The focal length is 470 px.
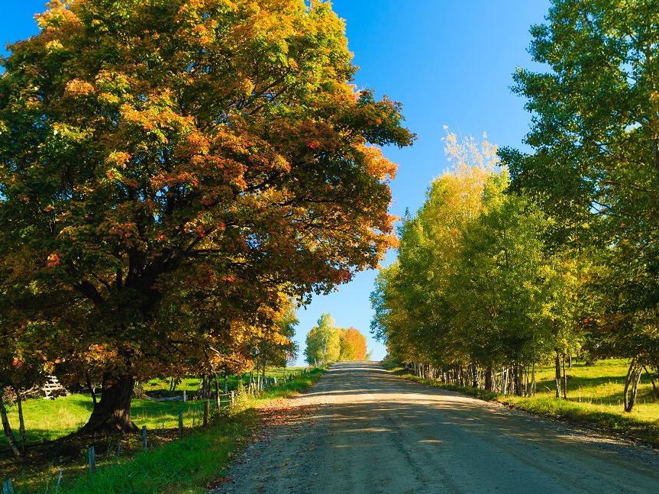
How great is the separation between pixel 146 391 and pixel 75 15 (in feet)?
118

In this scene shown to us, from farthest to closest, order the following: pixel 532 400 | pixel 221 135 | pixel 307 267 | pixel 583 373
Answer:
pixel 583 373, pixel 532 400, pixel 307 267, pixel 221 135

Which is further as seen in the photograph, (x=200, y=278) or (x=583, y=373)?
(x=583, y=373)

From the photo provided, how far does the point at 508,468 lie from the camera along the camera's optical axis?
9.15m

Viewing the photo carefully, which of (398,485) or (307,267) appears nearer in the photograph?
(398,485)

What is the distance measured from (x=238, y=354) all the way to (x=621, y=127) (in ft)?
58.6

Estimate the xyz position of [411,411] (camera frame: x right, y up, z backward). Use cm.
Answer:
(322, -632, -1821)

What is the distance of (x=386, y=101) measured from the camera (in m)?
15.5

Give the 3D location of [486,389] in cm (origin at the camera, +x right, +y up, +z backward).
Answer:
(1146, -1032, -3401)

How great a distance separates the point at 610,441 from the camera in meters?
12.0

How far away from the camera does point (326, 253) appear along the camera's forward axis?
16.8 meters

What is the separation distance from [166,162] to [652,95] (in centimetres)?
1464

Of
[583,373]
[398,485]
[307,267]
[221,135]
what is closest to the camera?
[398,485]

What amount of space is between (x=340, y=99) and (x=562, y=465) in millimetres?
11900

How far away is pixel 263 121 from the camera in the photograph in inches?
558

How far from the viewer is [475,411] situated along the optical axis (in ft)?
61.1

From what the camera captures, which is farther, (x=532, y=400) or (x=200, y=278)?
(x=532, y=400)

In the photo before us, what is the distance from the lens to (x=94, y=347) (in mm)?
14031

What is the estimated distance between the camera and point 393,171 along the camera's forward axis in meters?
16.0

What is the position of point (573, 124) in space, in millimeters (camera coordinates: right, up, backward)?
(8188, 4118, -15133)

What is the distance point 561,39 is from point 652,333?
10.1m

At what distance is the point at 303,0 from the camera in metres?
16.7

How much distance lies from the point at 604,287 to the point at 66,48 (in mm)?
18405
